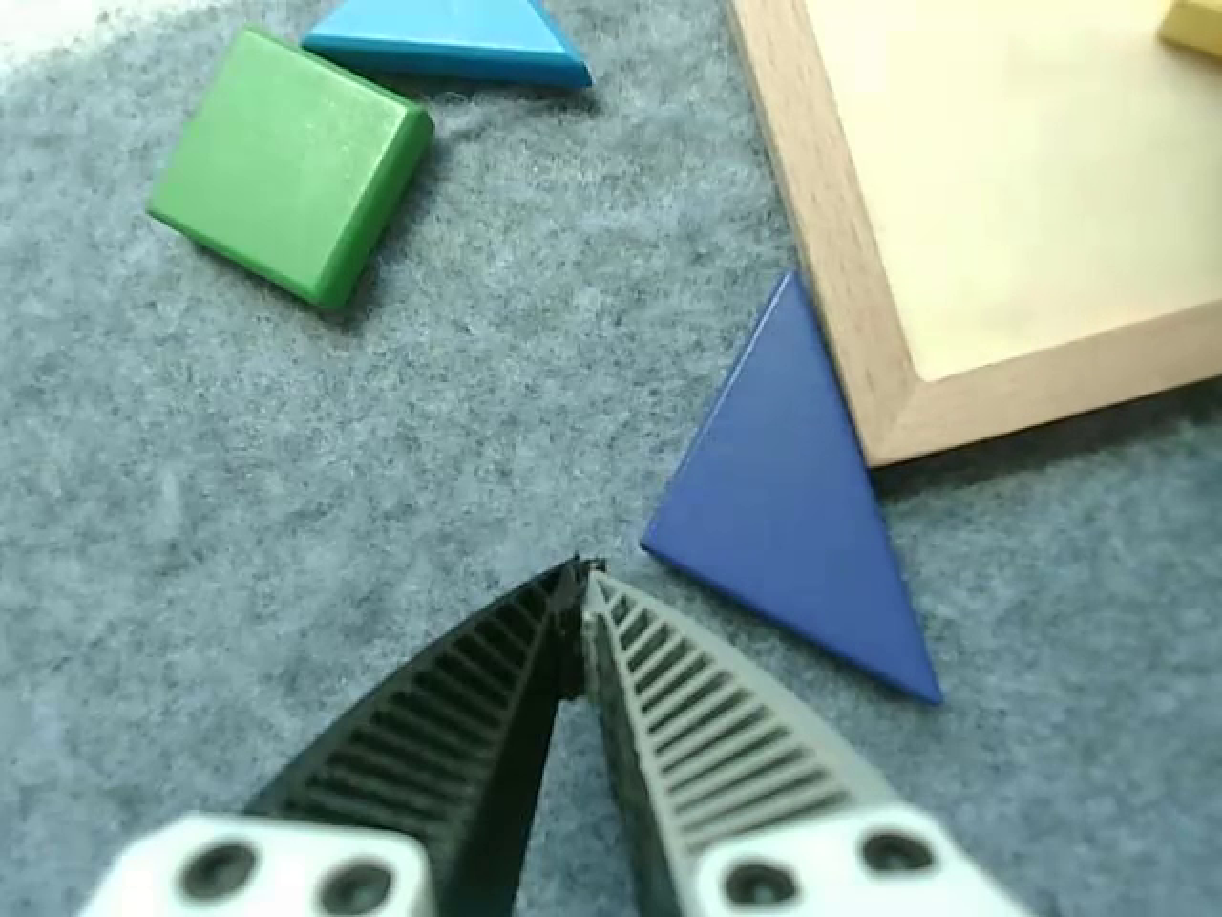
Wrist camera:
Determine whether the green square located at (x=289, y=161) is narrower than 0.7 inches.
No

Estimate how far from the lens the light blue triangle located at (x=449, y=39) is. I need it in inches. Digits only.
5.3

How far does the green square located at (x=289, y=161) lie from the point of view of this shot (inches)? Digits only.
5.4

